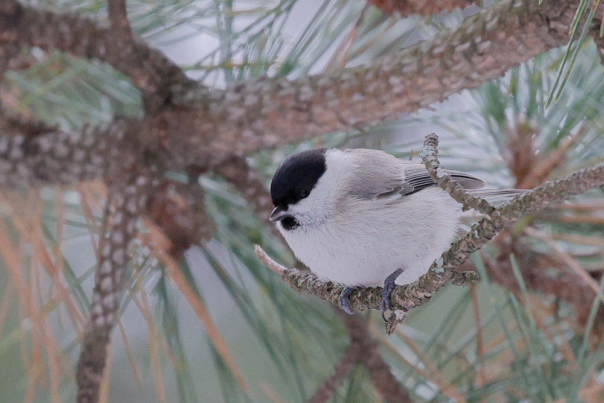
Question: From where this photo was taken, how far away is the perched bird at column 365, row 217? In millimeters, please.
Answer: Roughly 345 mm.

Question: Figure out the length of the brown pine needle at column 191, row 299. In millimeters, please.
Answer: Roughly 90 mm.

